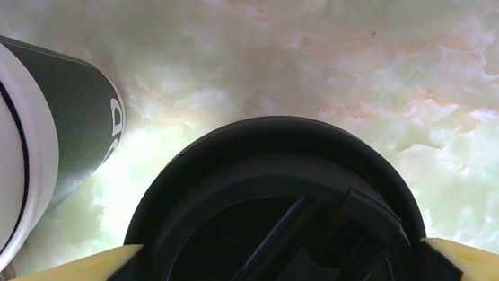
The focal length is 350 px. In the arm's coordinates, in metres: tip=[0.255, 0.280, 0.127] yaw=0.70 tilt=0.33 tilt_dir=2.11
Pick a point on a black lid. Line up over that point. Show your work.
Black lid: at (283, 247)
Going straight down, the gripper lands at: (282, 258)
Error right in the image ≈ 0.000 m
Error up in the image ≈ 0.005 m
Image right, in the arm's axes = (cos(yaw), sin(yaw)) = (cos(0.70), sin(0.70)) = (0.765, 0.644)
Image up, in the arm's axes = (-sin(yaw), cos(yaw)) = (-0.644, 0.765)
Move = error right · image right + error up · image up = 0.000 · (0.765, 0.644) + 0.005 · (-0.644, 0.765) = (-0.003, 0.004) m
New position = tip + move = (0.255, 0.280) + (-0.003, 0.004) = (0.252, 0.284) m
Distance to move = √((-0.003)² + 0.004²) = 0.005 m
Already lined up (within 0.02 m)? 0.005 < 0.02, so yes
